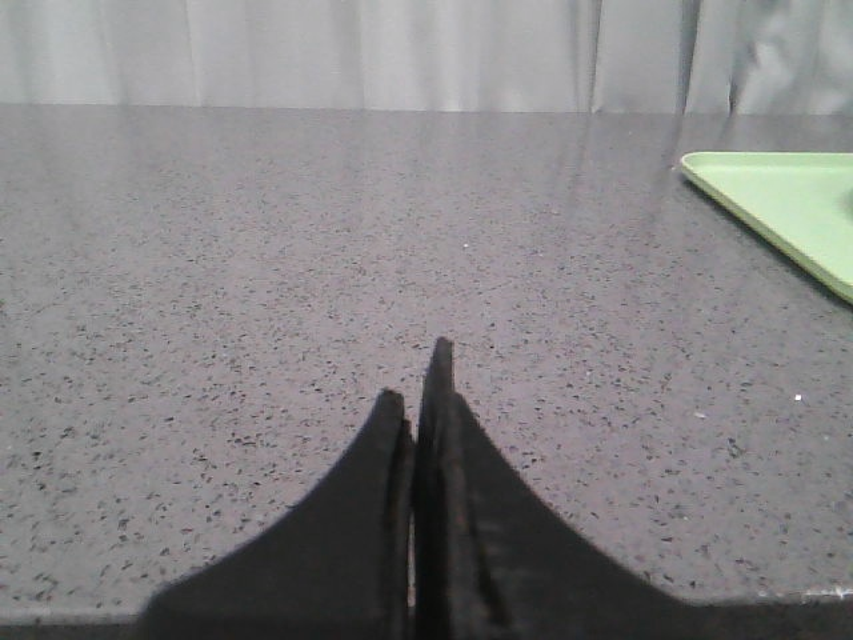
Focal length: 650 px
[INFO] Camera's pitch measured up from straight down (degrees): 60
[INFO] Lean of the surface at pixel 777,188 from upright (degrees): 90
